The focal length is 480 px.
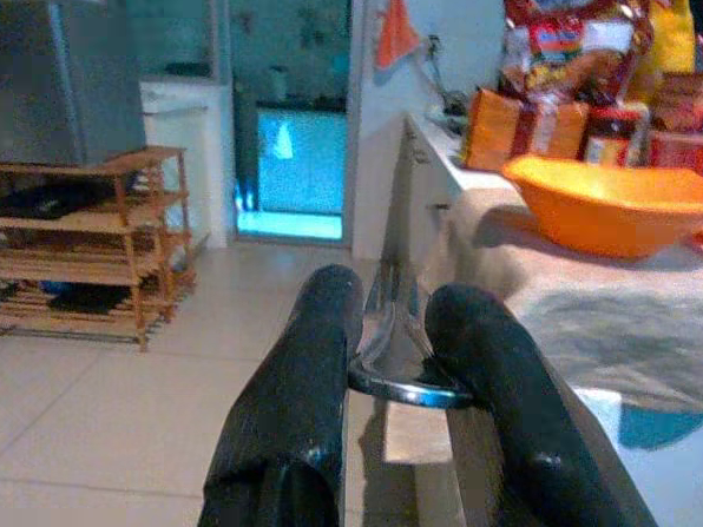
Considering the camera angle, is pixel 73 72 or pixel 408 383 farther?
pixel 73 72

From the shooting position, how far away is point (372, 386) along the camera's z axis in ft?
0.256

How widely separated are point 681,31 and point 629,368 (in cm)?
54.8

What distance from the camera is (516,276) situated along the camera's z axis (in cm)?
34.7

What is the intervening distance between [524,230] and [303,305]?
385 millimetres

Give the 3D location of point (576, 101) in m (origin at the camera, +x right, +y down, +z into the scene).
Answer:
(0.321, -0.231, 0.675)

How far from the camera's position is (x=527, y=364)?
6.9cm

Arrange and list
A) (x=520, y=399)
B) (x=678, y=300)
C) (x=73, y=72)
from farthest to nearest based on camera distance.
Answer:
(x=73, y=72) > (x=678, y=300) > (x=520, y=399)

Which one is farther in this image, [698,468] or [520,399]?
[698,468]

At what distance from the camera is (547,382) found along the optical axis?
0.067m

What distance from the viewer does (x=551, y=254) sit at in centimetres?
37.4

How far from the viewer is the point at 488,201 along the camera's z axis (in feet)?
1.720

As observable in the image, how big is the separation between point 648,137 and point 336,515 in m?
0.710

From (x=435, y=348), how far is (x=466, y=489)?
0.086ft

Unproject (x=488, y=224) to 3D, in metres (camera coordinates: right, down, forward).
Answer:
(0.132, -0.037, 0.458)

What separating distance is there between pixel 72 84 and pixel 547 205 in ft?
4.115

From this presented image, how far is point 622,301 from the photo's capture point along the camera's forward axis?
323mm

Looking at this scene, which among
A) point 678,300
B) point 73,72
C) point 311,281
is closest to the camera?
point 311,281

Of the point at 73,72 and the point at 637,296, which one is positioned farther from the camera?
the point at 73,72

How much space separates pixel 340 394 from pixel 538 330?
293 mm

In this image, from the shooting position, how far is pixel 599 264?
360 mm

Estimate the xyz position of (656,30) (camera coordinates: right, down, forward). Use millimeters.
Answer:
(417, -320, 645)

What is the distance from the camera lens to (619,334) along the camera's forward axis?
1.089 feet
